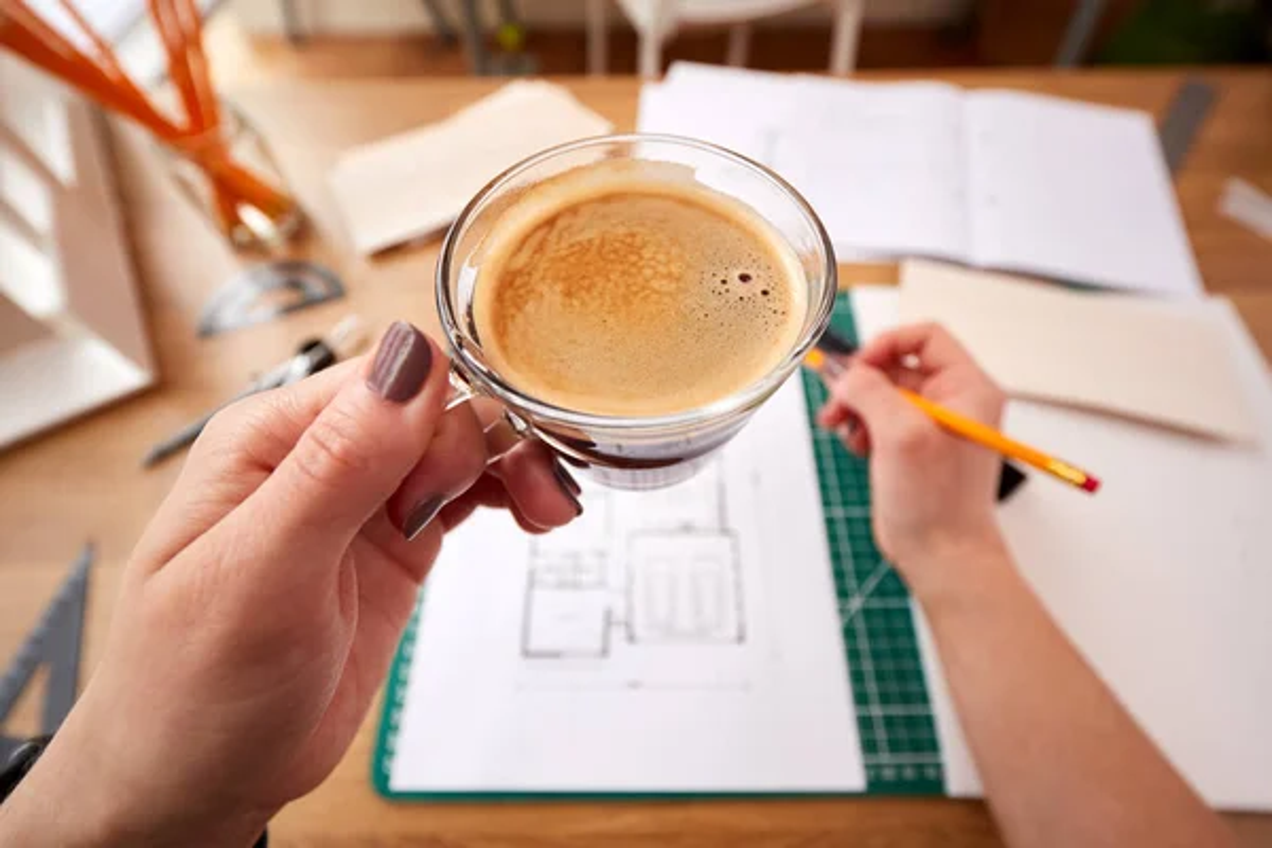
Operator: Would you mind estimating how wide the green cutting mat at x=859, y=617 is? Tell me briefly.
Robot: 26.1cm wide.
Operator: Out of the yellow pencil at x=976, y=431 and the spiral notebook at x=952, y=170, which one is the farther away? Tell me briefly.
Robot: Probably the spiral notebook.
